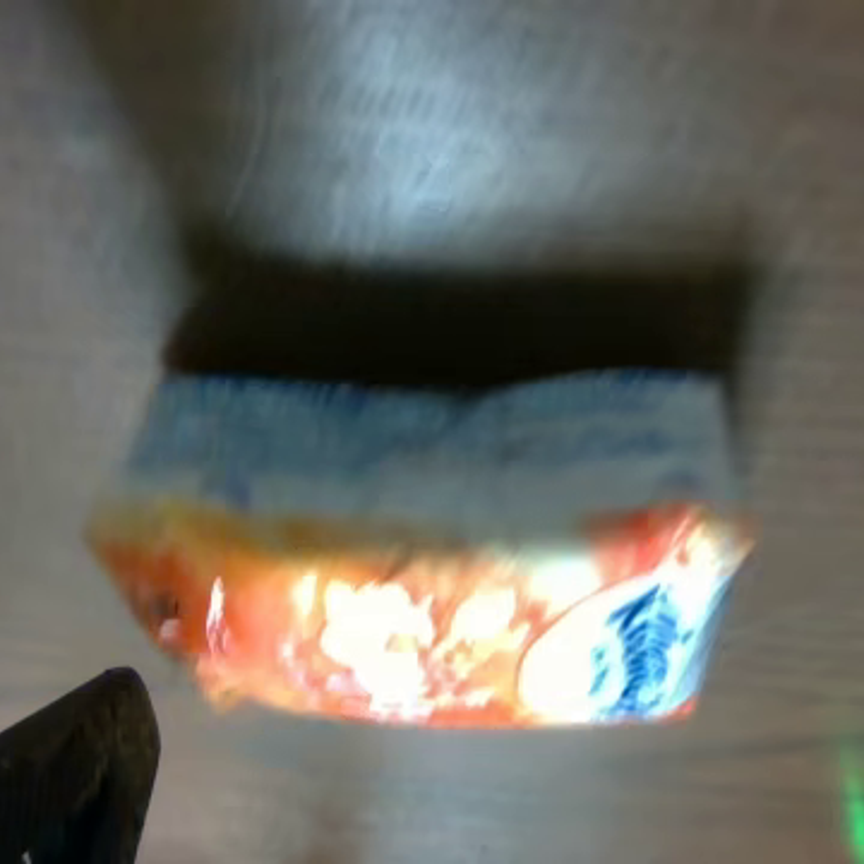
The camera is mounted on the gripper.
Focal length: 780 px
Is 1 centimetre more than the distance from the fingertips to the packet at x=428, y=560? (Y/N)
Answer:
N
